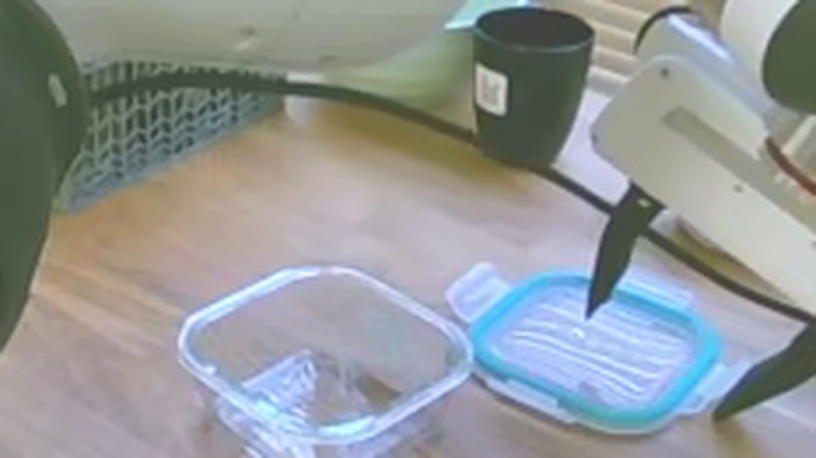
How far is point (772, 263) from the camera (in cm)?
65.5
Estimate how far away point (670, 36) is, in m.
0.655
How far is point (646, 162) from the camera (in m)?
0.677
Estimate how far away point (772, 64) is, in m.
0.494
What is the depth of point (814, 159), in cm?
59.2
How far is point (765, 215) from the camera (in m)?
0.647
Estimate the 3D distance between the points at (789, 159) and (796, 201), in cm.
2.9
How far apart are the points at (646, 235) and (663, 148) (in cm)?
5.7
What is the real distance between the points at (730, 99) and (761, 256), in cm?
8.1
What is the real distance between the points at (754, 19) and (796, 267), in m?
0.198
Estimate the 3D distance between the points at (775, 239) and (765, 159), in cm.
4.0
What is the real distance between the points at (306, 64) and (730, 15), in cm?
20.8
